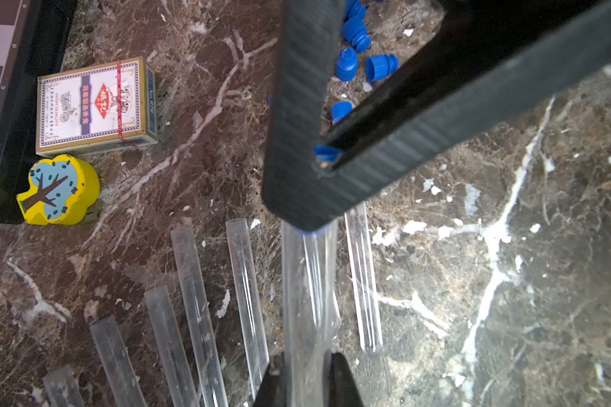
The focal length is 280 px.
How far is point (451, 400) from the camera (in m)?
0.178
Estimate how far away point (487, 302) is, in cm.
18.4
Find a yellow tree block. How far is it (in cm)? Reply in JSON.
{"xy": [58, 198], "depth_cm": 21.0}
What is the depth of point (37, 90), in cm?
22.0
